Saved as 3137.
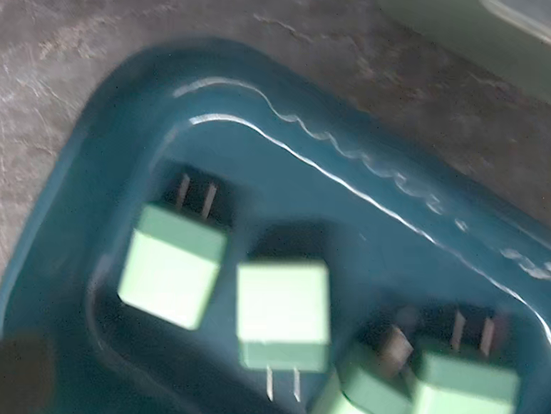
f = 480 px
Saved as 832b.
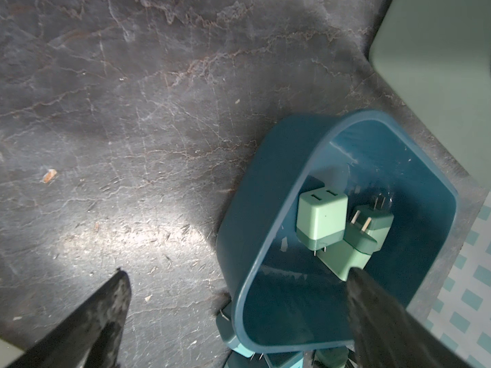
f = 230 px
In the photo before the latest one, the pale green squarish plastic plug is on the left.
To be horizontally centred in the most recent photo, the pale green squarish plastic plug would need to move left.
